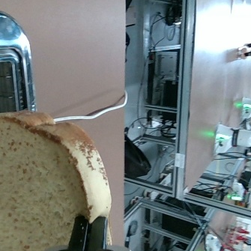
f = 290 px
The surface at [202, 17] lies at roughly 1.4 meters from the camera.
Along the camera's viewing axis, the surface at [214, 157] is 2.1 meters out.
Looking at the surface at [194, 130] and the slice @ [11, 185], the camera sits closer to the slice @ [11, 185].
The distance from the camera to the surface at [205, 121] comes out to 1.7 meters.
From where the picture was taken, the surface at [219, 31] is about 1.7 meters away.
Looking through the camera, the surface at [191, 153] is about 1.6 meters away.
A string stretched from the surface at [202, 17] to the surface at [191, 153] would measure 0.7 meters.
From the slice @ [11, 185] to the surface at [205, 121] it is 1.7 meters.
